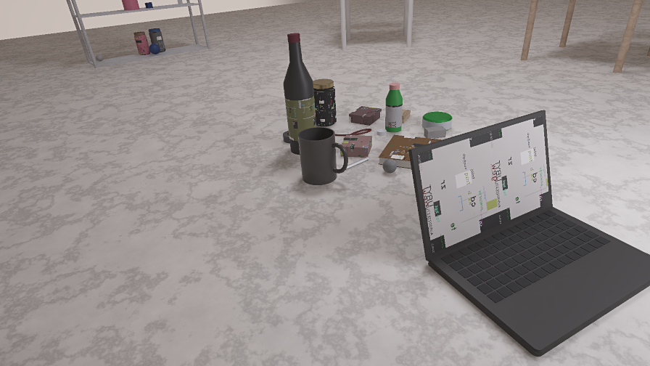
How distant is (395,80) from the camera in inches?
64.49

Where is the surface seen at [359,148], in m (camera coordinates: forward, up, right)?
(0.991, 0.088, 0.088)

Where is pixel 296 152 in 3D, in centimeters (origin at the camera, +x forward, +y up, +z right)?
(104.2, 8.1, -7.7)

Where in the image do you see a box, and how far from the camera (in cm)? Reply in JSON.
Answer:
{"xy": [357, 145], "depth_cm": 100.0}

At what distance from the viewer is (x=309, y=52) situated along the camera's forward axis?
2290 mm

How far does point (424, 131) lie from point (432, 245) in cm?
53.8

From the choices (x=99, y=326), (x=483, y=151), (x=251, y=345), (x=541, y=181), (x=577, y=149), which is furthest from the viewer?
(x=577, y=149)

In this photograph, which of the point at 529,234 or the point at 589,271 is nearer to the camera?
the point at 589,271

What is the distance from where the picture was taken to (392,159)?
2.983 ft

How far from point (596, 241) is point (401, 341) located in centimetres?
38.9

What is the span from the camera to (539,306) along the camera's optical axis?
0.53 m

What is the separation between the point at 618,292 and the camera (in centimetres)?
54.5

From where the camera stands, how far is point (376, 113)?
1.22 metres

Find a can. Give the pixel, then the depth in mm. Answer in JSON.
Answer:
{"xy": [437, 120], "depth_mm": 1106}

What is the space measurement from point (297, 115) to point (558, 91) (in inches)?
38.99

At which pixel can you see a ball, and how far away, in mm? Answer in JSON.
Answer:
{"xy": [389, 165], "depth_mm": 898}

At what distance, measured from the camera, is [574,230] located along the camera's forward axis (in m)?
0.67

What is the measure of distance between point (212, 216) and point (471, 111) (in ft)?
2.92

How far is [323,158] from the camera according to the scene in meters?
0.86

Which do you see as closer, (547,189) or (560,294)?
(560,294)

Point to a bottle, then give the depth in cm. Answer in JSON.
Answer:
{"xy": [393, 109], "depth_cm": 110.2}
